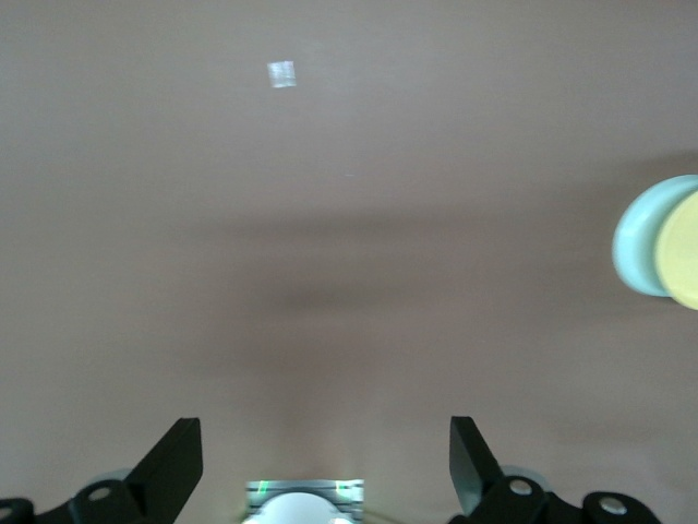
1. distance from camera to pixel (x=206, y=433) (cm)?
68.5 cm
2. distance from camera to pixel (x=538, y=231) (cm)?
59.7 cm
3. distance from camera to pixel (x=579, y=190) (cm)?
58.0 cm
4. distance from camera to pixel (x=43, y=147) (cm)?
54.4 cm
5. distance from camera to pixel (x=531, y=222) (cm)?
59.2 cm
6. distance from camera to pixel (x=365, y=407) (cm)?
67.8 cm
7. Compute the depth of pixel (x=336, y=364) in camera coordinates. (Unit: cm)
65.2 cm
